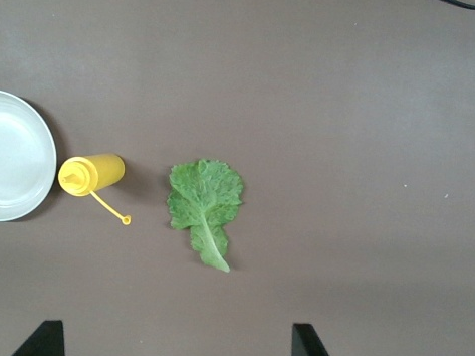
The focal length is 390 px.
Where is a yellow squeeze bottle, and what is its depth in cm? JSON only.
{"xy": [85, 174], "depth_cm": 46.6}
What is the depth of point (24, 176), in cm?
60.5
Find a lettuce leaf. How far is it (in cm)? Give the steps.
Location: (203, 201)
Endpoints: (194, 249), (210, 160)
Size in the image = sqrt((210 - 194)^2 + (249 - 160)^2) = 90 px
True size: about 13.8 cm
Distance from the camera = focal length * true size / size in the image = 390 * 13.8 / 90 = 59.8 cm
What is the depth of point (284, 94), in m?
0.58
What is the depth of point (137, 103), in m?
0.59
